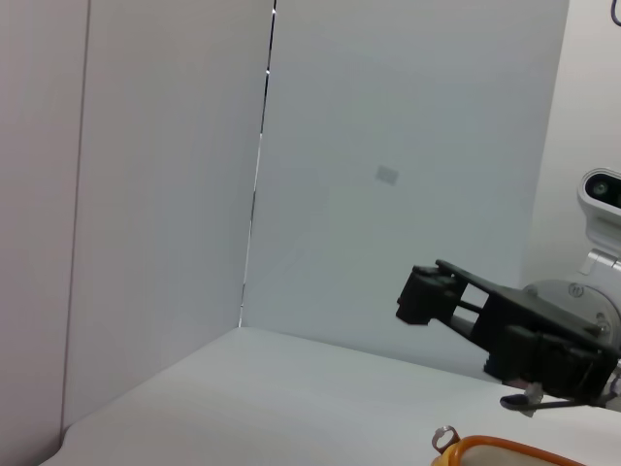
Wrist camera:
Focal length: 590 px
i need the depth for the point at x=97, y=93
54.0 cm.

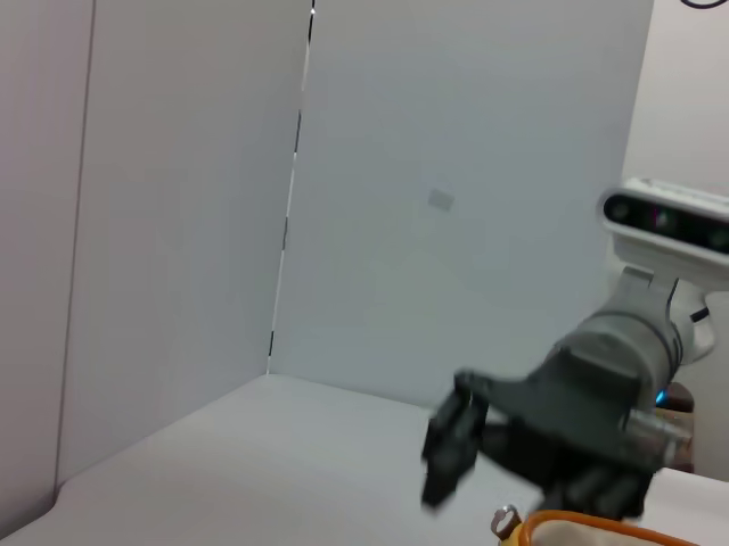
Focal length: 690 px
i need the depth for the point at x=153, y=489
58.5 cm.

